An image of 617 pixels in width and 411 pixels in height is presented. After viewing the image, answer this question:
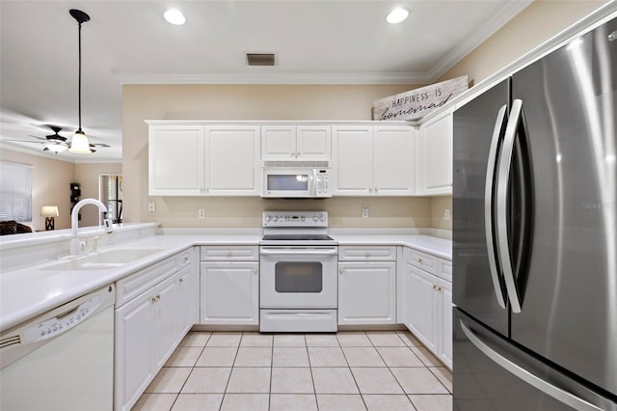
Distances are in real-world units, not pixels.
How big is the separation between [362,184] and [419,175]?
62cm

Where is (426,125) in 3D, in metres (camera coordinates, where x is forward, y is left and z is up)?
(2.83, -1.21, 0.82)

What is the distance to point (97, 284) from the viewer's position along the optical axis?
123 centimetres

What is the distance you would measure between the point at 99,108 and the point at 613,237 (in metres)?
5.71

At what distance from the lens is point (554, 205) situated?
2.67 feet

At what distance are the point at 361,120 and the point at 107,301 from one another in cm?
293

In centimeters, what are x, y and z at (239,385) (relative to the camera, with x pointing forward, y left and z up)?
(190, 47, -124)

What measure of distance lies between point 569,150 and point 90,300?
184cm

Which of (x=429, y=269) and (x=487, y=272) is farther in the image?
(x=429, y=269)

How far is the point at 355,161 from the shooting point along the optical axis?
3.00 metres

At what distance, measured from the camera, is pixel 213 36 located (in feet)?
8.14

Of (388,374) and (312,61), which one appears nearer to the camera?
(388,374)

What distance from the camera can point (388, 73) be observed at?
3186 mm

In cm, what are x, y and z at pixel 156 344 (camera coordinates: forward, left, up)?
(181, 100, -92)

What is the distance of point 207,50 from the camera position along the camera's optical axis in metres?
2.72

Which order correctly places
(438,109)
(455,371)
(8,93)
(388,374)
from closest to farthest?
(455,371) → (388,374) → (438,109) → (8,93)

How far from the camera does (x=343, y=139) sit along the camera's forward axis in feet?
9.80

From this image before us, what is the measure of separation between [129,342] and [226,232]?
1.77 meters

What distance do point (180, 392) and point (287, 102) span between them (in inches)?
115

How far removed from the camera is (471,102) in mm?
1191

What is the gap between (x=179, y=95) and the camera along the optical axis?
3246 millimetres

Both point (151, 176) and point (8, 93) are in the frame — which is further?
point (8, 93)

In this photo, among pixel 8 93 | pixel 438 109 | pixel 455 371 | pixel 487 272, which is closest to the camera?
pixel 487 272
